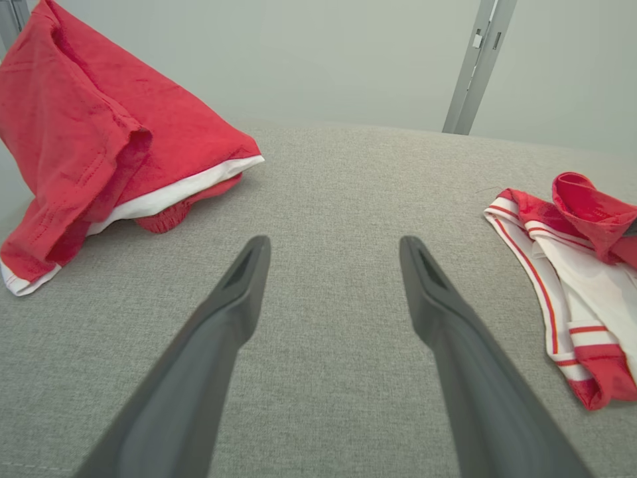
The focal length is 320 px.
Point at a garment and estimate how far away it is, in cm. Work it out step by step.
Location: (125, 150)
Opposite edges: (11, 290), (157, 72)
Apparent size = sqrt((157 - 11)^2 + (290 - 72)^2) = 262 px
Physical size ≈ 19.3 cm
Distance from the camera = focal length * physical size / apparent size = 320 * 19.3 / 262 = 23.6 cm
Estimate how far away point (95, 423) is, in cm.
16.8
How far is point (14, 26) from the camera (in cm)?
62.5
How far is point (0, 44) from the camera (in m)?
0.59
